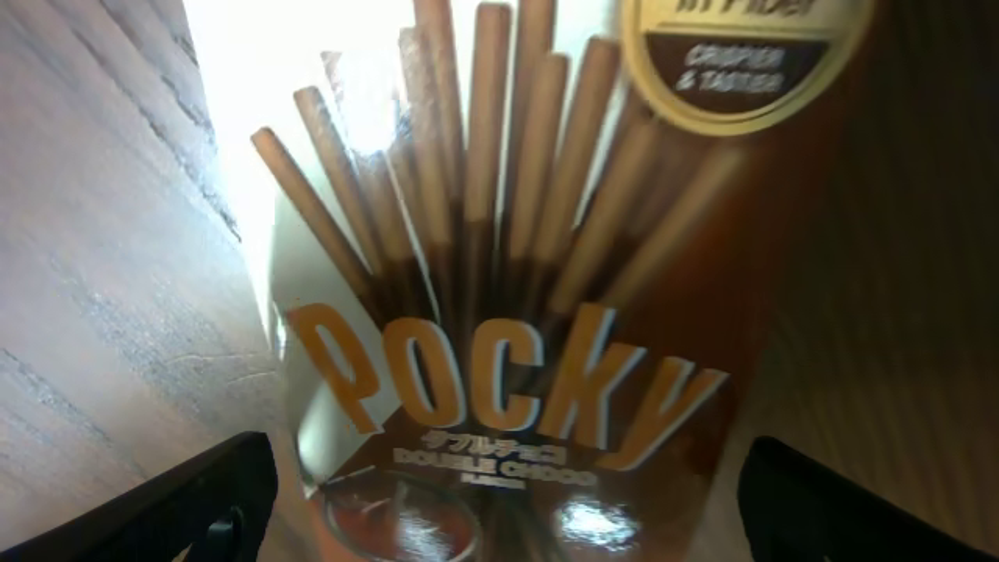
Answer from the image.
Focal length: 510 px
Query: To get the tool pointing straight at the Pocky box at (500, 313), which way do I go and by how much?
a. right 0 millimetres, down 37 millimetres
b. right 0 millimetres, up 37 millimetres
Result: b. right 0 millimetres, up 37 millimetres
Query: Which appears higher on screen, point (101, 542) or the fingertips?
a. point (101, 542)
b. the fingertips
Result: b. the fingertips
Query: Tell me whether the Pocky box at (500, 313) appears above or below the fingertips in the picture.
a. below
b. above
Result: b. above
